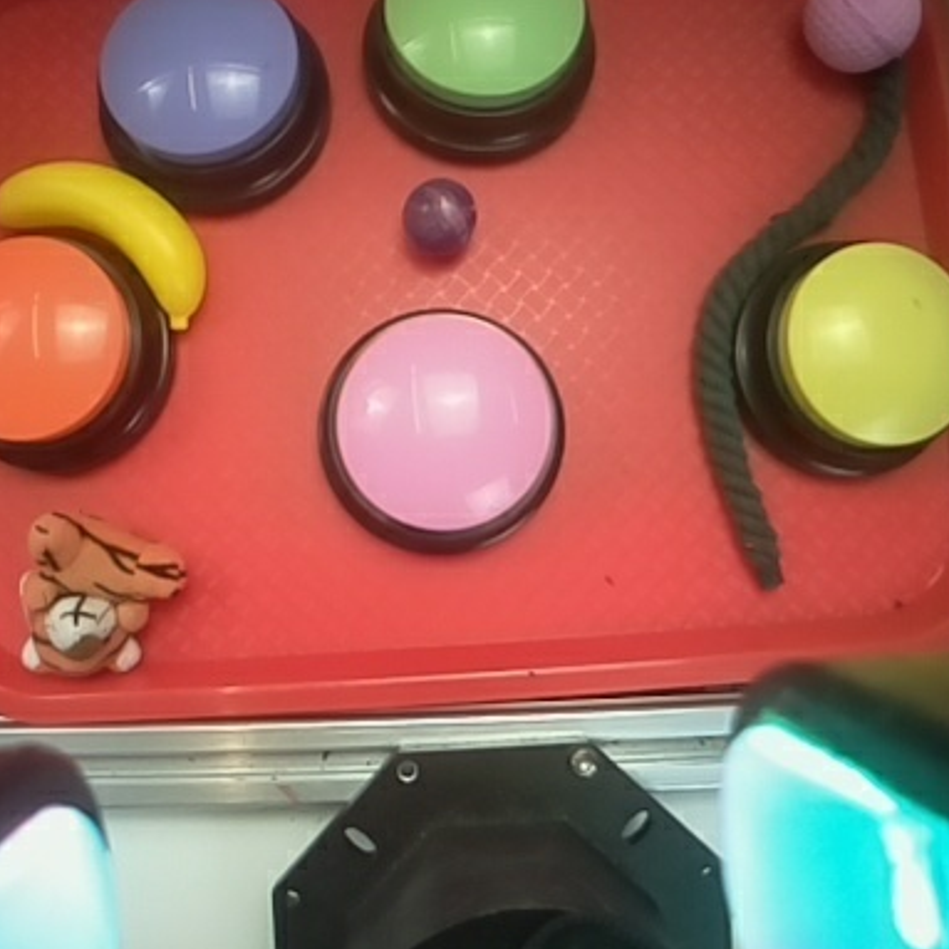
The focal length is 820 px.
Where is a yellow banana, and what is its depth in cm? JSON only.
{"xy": [122, 224], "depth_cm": 28.7}
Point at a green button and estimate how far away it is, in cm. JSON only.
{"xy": [479, 11], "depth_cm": 27.8}
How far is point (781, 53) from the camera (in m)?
0.312
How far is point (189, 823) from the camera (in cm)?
28.9
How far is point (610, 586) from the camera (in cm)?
29.9
